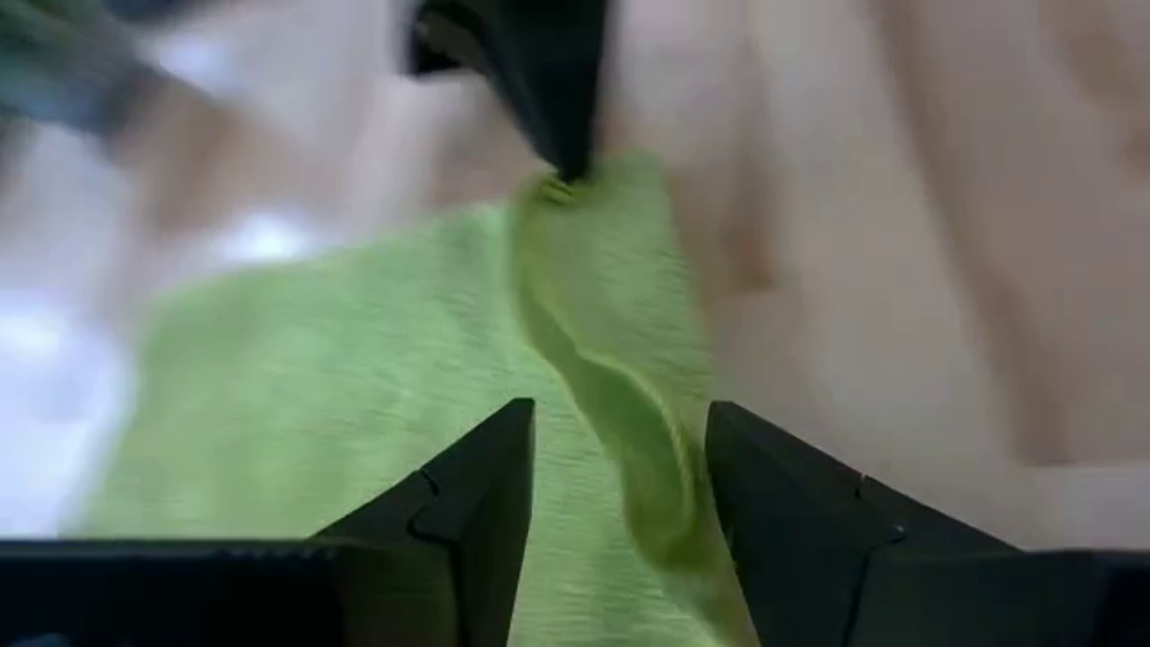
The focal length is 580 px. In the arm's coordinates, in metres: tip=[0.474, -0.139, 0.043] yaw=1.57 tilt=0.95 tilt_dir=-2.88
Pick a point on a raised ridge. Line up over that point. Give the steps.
Raised ridge: pixel (628, 448)
Spot straight below the gripper: (682, 492)
Gap right in the image ≈ -0.013 m
Gap up in the image ≈ 0.014 m
Image right, in the arm's axes = (cos(yaw), sin(yaw)) = (cos(1.57), sin(1.57)) = (0.001, 1.000)
Image up, in the arm's axes = (-sin(yaw), cos(yaw)) = (-1.000, 0.001)
Move = gap right × image right + gap up × image up = -0.013 × (0.001, 1.000) + 0.014 × (-1.000, 0.001) = (-0.014, -0.013) m
New position = tip + move = (0.474, -0.139) + (-0.014, -0.013) = (0.460, -0.152) m
Distance to move = √((-0.014)² + (-0.013)²) = 0.019 m
Already lined up (within 0.02 m)? 0.019 < 0.02, so yes
